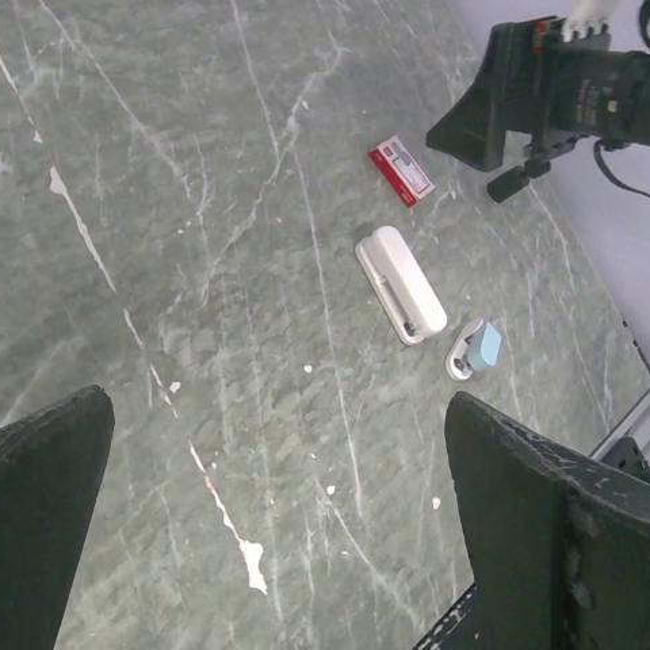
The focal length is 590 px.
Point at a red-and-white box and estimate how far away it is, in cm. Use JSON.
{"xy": [398, 165], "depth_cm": 59.1}
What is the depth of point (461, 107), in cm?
44.6
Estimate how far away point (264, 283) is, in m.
0.473
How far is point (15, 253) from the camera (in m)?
0.377
